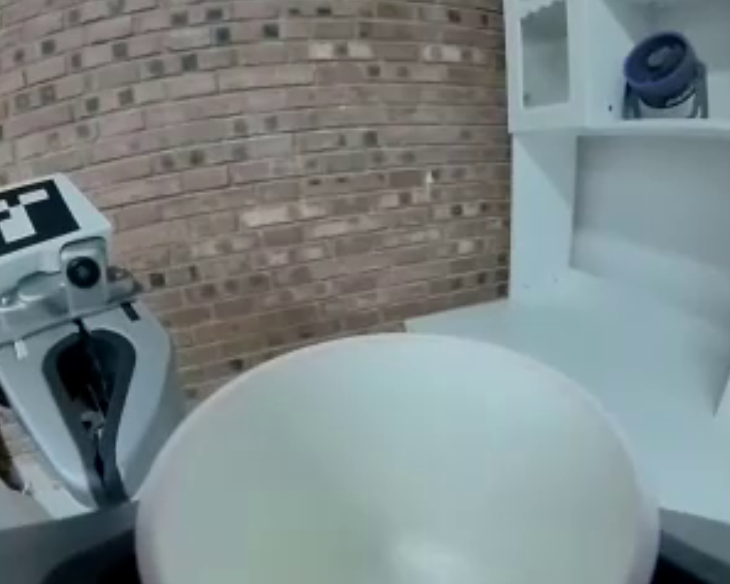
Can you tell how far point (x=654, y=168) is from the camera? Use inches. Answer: 31.5 inches.
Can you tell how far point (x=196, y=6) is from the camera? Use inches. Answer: 31.0 inches.
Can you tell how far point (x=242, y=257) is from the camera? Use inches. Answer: 39.9 inches.
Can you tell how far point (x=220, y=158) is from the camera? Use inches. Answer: 36.4 inches.
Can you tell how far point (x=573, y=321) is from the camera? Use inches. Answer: 37.0 inches.
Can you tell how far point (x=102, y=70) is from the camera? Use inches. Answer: 30.5 inches.
